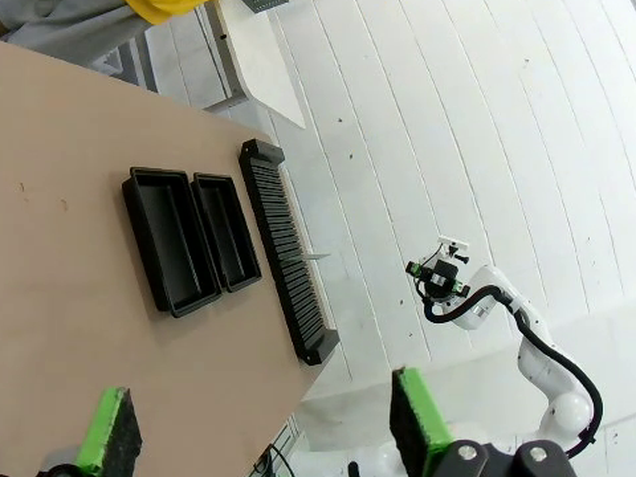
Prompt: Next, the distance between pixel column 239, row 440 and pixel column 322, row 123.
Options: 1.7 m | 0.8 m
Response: 1.7 m

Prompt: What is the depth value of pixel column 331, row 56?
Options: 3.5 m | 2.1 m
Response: 2.1 m

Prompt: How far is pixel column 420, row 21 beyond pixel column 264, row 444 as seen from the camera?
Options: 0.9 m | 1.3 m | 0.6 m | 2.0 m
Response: 1.3 m

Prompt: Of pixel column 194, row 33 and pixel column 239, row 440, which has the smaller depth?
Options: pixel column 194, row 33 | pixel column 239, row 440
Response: pixel column 239, row 440

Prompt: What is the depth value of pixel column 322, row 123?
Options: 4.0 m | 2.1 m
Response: 2.1 m

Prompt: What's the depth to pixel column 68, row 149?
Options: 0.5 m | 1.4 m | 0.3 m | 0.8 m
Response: 0.5 m

